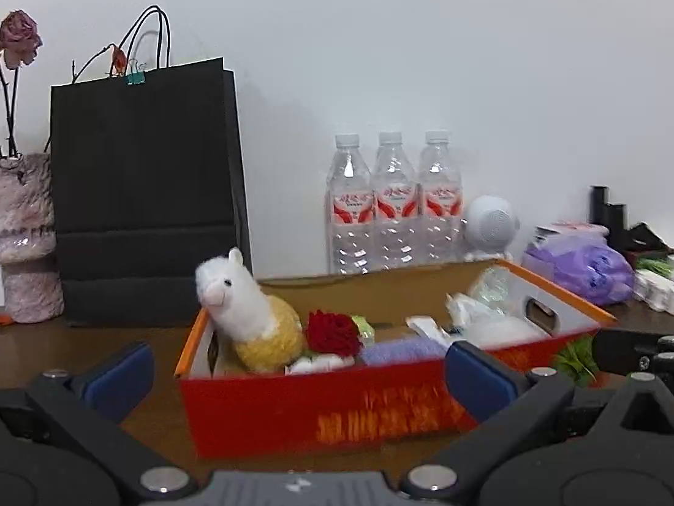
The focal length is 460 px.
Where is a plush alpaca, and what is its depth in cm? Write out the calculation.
Position in the image: (263, 326)
Edges: (221, 330), (271, 295)
Span in the image = √((271 − 221)² + (330 − 295)²) = 61 px
True span ≈ 5.4 cm
Distance from the camera = focal length × true span ÷ span in the image = 460 × 5.4 ÷ 61 = 40.7 cm
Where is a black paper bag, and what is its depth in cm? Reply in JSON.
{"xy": [147, 177], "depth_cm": 52.8}
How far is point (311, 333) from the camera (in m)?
0.404
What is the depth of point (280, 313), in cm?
40.3
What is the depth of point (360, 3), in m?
0.597
